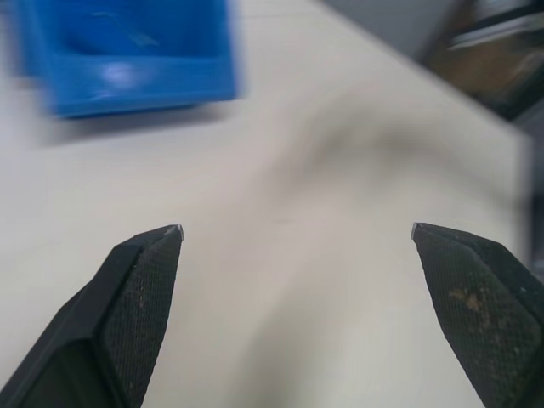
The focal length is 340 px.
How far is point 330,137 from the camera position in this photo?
30.8 cm

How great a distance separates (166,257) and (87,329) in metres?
0.032

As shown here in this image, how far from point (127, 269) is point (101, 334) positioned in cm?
1.4

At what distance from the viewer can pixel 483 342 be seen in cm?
6.9

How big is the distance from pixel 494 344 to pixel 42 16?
0.741 feet

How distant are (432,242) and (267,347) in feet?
0.322

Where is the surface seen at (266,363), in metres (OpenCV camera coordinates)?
(-0.003, 0.072, 0.152)

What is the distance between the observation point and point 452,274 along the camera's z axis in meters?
0.080

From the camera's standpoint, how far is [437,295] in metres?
0.087

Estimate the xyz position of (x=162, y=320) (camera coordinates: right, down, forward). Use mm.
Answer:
(-28, 29, 85)

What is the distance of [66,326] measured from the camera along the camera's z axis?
5.8cm

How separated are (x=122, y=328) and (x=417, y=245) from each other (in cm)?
8.3

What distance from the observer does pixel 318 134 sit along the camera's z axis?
0.996 feet

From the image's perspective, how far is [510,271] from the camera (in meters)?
0.067

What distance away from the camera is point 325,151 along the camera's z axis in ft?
0.954

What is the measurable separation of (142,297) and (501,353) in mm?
73

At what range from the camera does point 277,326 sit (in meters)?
0.166

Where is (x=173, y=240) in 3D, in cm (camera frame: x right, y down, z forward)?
(-2.8, 1.0, 9.4)
